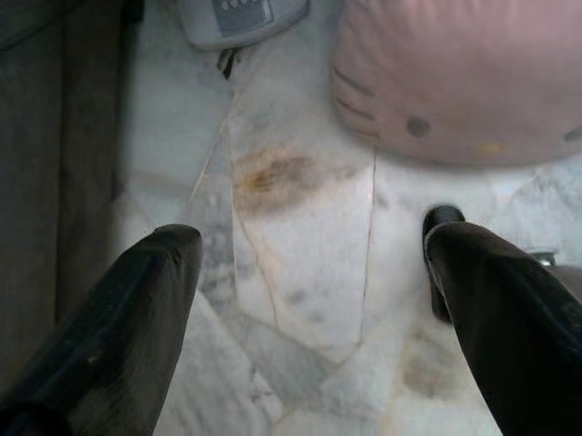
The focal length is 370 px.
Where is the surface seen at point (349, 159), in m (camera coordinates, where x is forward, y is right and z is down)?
(0.634, 0.098, -0.094)

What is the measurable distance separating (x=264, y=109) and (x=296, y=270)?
29.8cm

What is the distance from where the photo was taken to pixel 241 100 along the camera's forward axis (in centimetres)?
67.8

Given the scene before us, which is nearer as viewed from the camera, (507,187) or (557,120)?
(557,120)

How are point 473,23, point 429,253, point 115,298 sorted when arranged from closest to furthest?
point 115,298 → point 429,253 → point 473,23

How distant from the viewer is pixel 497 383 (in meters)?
0.07

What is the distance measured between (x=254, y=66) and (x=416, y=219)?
40.2cm

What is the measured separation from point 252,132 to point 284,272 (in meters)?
0.26

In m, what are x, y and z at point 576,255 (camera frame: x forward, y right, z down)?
(0.568, 0.446, 0.067)

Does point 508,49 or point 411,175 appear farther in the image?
point 411,175

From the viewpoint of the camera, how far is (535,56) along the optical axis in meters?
0.36

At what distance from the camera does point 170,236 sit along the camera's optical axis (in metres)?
0.09

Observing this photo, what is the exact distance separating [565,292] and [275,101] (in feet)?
2.11

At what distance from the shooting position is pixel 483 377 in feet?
0.25

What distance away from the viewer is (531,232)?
58.0 centimetres

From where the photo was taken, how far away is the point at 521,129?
448 millimetres

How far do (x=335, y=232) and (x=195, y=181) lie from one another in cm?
28.0

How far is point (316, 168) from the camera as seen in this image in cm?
64.5

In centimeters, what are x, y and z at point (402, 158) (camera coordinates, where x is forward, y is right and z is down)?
(61.5, 18.4, -9.3)

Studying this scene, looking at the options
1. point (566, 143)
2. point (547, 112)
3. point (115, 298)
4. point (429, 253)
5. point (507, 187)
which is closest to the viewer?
point (115, 298)

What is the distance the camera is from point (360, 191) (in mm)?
628

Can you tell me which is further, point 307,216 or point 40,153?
point 307,216

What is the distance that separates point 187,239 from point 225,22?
0.66 meters
